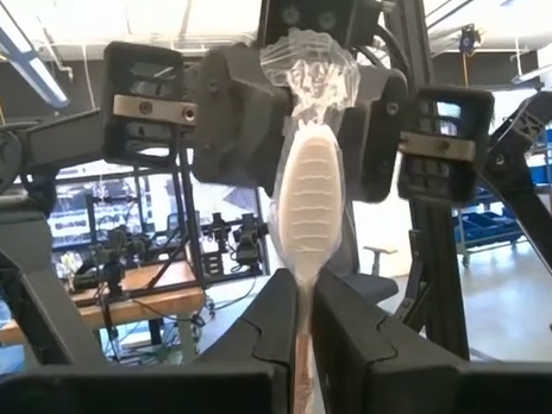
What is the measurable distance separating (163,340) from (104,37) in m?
3.019

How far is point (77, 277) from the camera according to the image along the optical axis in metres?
1.422

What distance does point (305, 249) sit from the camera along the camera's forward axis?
0.308ft

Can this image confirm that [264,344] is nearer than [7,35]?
Yes

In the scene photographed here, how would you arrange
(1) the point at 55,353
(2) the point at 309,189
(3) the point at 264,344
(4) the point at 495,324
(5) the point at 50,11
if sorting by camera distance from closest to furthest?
(3) the point at 264,344 → (2) the point at 309,189 → (1) the point at 55,353 → (4) the point at 495,324 → (5) the point at 50,11

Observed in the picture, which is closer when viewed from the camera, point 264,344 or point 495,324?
point 264,344

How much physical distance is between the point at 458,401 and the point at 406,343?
27mm

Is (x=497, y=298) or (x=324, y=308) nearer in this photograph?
(x=324, y=308)

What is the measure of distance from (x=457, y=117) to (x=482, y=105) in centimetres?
1.2

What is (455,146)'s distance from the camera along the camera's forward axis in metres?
0.190

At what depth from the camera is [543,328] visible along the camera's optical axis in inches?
107.23

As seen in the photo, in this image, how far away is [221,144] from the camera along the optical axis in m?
0.166

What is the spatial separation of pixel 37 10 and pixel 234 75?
13.344 ft

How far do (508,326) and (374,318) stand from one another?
3.366 m

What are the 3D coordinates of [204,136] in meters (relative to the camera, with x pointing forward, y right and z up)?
(0.170, -0.032, 0.031)

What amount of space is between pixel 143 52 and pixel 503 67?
6.092m

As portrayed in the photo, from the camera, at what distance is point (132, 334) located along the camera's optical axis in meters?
3.040

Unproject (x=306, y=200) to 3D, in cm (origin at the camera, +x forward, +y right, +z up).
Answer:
(9.1, 0.7, 0.2)

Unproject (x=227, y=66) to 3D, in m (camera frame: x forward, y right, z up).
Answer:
(0.163, -0.021, 0.060)

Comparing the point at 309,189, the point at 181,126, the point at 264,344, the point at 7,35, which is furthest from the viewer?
the point at 7,35

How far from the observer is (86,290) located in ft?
5.884

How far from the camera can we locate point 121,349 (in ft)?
9.094

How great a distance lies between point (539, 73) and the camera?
5059 mm
